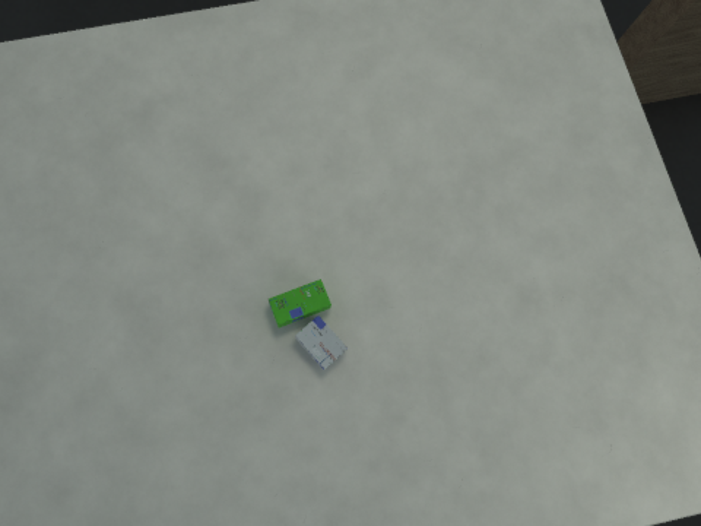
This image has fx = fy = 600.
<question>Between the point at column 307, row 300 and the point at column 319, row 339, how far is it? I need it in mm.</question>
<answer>approx. 50 mm</answer>
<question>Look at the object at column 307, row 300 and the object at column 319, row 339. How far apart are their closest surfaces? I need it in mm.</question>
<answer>approx. 5 mm</answer>
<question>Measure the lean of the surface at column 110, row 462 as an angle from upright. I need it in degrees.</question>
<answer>approx. 90 deg</answer>
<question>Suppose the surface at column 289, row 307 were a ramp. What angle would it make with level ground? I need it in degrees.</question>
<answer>approx. 0 deg</answer>
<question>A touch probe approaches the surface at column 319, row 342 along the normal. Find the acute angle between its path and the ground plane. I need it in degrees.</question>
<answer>approx. 90 deg</answer>
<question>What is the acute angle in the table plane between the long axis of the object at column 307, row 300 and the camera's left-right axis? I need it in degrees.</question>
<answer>approx. 22 deg</answer>
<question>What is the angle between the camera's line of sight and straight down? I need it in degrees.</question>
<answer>approx. 16 deg</answer>
